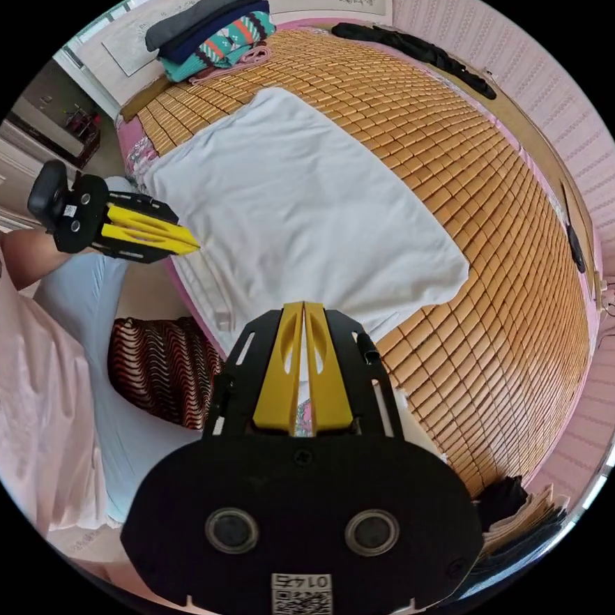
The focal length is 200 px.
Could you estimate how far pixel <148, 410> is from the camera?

31 centimetres

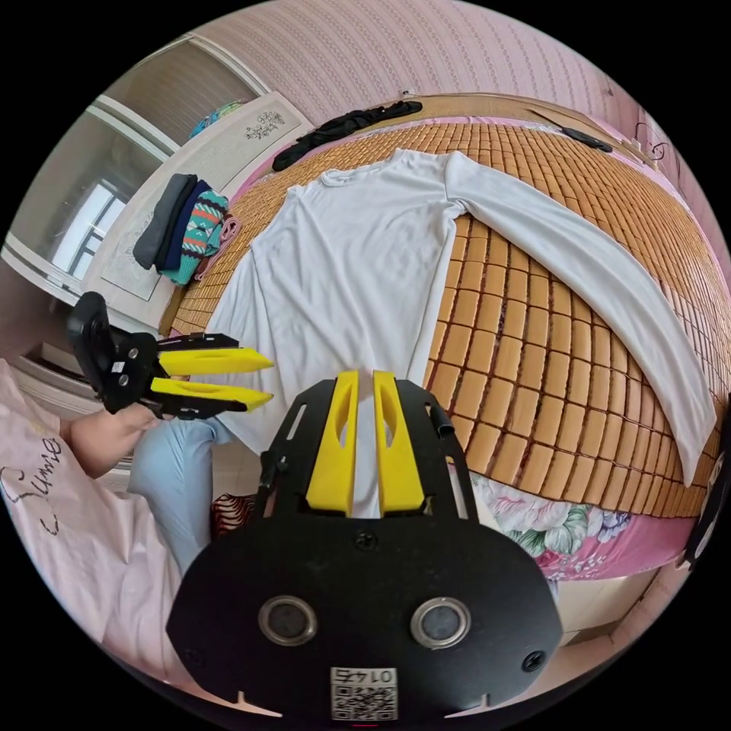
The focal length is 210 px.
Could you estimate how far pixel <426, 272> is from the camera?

23 centimetres

